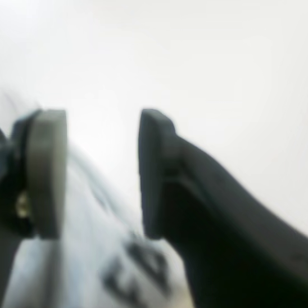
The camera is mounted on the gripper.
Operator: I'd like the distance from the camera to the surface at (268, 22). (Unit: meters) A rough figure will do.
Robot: approx. 0.28 m
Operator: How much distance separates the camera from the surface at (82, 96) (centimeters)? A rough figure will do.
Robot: approx. 23 cm
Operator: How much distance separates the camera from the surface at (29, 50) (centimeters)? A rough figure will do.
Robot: approx. 21 cm
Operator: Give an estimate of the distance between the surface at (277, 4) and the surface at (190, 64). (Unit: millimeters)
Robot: approx. 86 mm
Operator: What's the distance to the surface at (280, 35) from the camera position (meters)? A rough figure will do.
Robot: approx. 0.28 m
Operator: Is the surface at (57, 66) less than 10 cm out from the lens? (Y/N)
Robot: N
